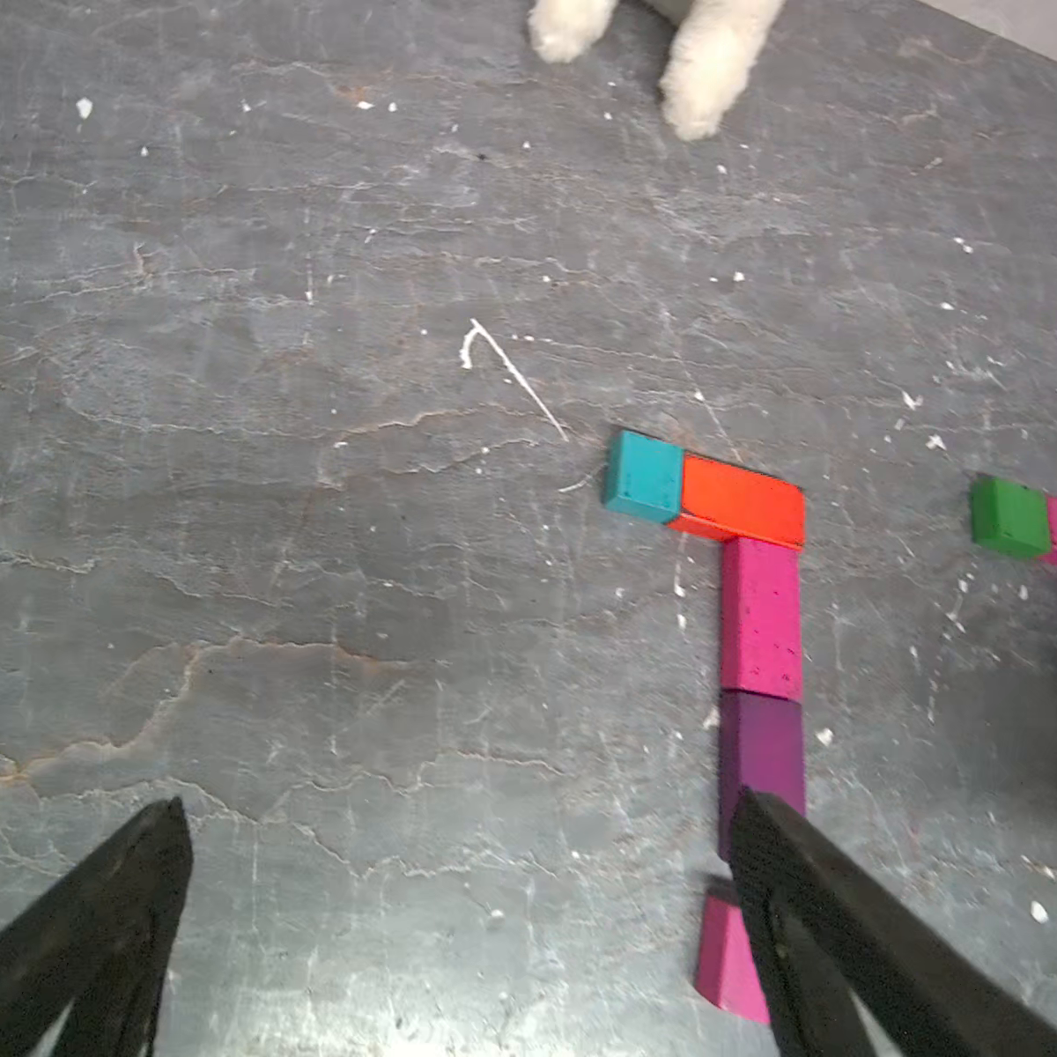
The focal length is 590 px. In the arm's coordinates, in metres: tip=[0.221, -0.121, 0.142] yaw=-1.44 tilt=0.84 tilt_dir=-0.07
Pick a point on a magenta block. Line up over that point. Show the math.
Magenta block: at (724, 981)
Going straight down, the gripper lands at: (383, 782)
Offset right in the picture ≈ 0.122 m
Offset up in the picture ≈ -0.062 m
Picture right, in the arm's axes = (cos(yaw), sin(yaw)) = (cos(-1.44), sin(-1.44)) = (0.130, -0.991)
Picture up, in the arm's axes = (-sin(yaw), cos(yaw)) = (0.991, 0.130)
Move = offset right * picture right + offset up * picture up = 0.122 * (0.130, -0.991) + (-0.062) * (0.991, 0.130) = (-0.046, -0.129) m
Goal = tip + move = (0.221, -0.121) + (-0.046, -0.129) = (0.175, -0.250) m
Length of the move = sqrt((-0.046)^2 + (-0.129)^2) = 0.137 m
Lined up before the move (within 0.02 m)? 0.137 >= 0.02, so no
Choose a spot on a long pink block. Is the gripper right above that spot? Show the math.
Long pink block: at (759, 566)
Going straight down, the gripper lands at: (383, 782)
Offset right in the picture ≈ 0.158 m
Offset up in the picture ≈ 0.079 m
Picture right, in the arm's axes = (cos(yaw), sin(yaw)) = (cos(-1.44), sin(-1.44)) = (0.130, -0.991)
Picture up, in the arm's axes = (-sin(yaw), cos(yaw)) = (0.991, 0.130)
Move = offset right * picture right + offset up * picture up = 0.158 * (0.130, -0.991) + 0.079 * (0.991, 0.130) = (0.099, -0.146) m
Goal = tip + move = (0.221, -0.121) + (0.099, -0.146) = (0.320, -0.267) m
Length of the move = sqrt(0.099^2 + (-0.146)^2) = 0.176 m
Lined up (within 0.02 m)? 0.176 >= 0.02, so no
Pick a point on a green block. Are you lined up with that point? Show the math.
Green block: at (1012, 519)
Going straight down, the gripper lands at: (383, 782)
Offset right in the picture ≈ 0.302 m
Offset up in the picture ≈ 0.108 m
Picture right, in the arm's axes = (cos(yaw), sin(yaw)) = (cos(-1.44), sin(-1.44)) = (0.130, -0.991)
Picture up, in the arm's axes = (-sin(yaw), cos(yaw)) = (0.991, 0.130)
Move = offset right * picture right + offset up * picture up = 0.302 * (0.130, -0.991) + 0.108 * (0.991, 0.130) = (0.146, -0.285) m
Goal = tip + move = (0.221, -0.121) + (0.146, -0.285) = (0.367, -0.406) m
Length of the move = sqrt(0.146^2 + (-0.285)^2) = 0.320 m
Lined up (within 0.02 m)? 0.320 >= 0.02, so no
